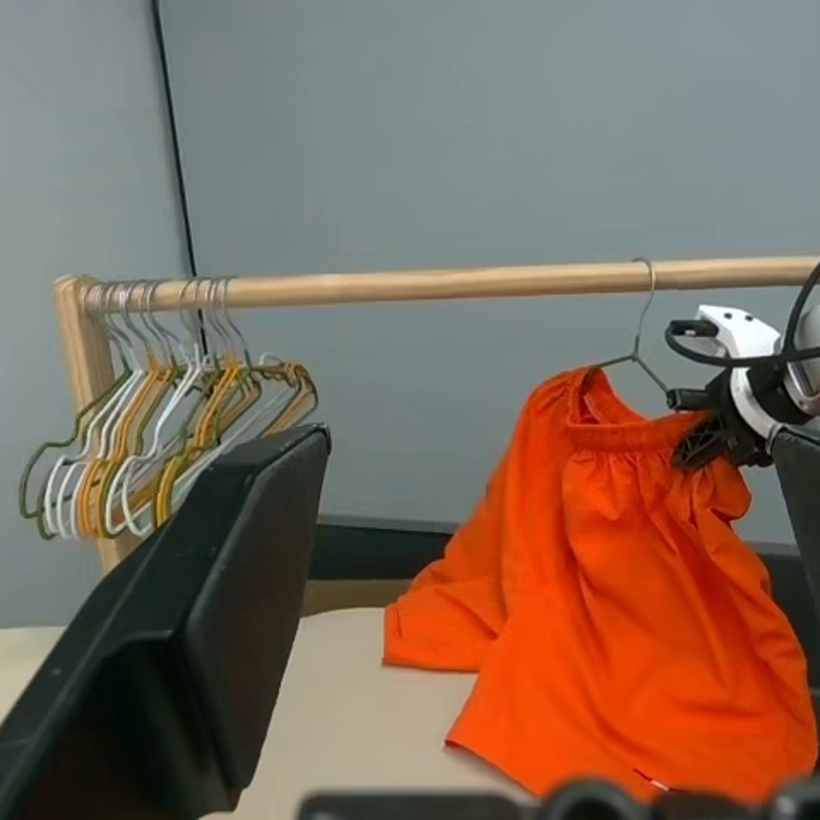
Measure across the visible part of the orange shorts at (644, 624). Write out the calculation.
True span ≈ 36.8 cm
Edges: (474, 512), (818, 740)
Span in pixels = sqrt((818 - 474)^2 + (740 - 512)^2) = 413 px
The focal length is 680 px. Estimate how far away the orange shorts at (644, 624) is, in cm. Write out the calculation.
Distance = focal length * true span / span in pixels = 680 * 36.8 / 413 = 60.6 cm
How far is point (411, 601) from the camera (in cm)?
63.4
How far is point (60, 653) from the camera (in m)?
0.061
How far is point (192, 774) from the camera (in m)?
0.068
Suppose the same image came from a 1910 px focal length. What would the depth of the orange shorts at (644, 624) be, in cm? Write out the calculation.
Distance = focal length * true span / span in pixels = 1910 * 36.8 / 413 = 170.2 cm
